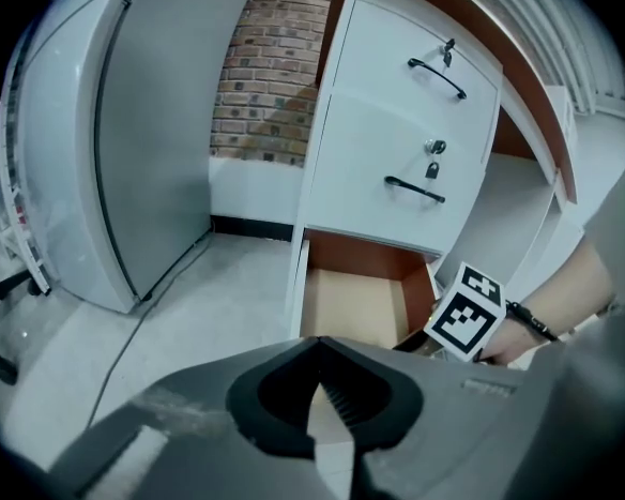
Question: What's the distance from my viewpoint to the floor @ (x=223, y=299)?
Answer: roughly 0.415 m

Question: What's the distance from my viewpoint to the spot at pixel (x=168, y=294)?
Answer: roughly 0.355 m

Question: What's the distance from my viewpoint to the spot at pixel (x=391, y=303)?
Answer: roughly 0.368 m

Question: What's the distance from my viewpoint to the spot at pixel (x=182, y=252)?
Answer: roughly 0.484 m

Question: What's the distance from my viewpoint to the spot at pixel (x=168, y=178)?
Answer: roughly 0.338 m

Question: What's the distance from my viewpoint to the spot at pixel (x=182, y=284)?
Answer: roughly 0.402 m

